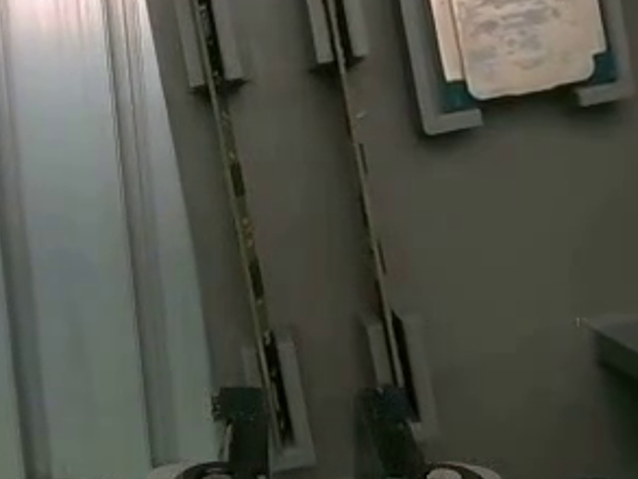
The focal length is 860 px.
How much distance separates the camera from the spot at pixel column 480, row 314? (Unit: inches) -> 10.6
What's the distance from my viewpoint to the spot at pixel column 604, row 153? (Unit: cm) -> 26.8
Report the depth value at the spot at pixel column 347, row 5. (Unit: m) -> 0.233
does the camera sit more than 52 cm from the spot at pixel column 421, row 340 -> nope
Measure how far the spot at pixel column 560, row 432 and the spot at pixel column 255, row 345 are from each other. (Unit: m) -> 0.100
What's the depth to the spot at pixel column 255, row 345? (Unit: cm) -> 25.2
